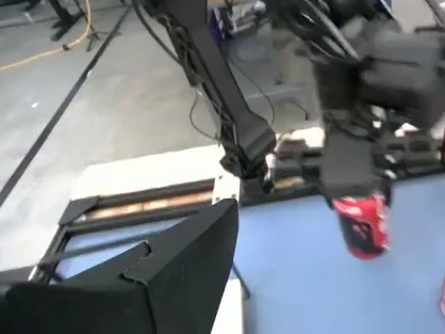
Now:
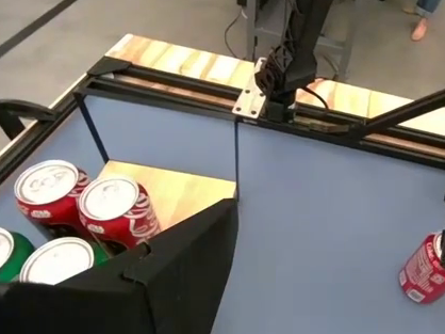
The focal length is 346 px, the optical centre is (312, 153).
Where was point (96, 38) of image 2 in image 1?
[71, 173]
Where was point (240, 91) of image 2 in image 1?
[213, 180]
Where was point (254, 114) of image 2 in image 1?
[235, 197]
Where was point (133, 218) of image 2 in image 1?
out of view
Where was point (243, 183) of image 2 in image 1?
[247, 274]
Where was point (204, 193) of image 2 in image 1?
hidden
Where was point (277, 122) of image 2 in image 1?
[259, 196]
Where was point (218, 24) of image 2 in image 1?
[180, 111]
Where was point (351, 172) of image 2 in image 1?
hidden
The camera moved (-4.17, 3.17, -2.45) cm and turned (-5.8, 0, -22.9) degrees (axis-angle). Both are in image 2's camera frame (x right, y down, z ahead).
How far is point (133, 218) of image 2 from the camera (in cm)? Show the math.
Same point in image 1: out of view, so can't triangulate
Depth by eye ≈ 35.0 cm
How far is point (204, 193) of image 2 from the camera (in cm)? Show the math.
Same point in image 1: hidden, so can't triangulate
Depth by eye ≈ 50.3 cm
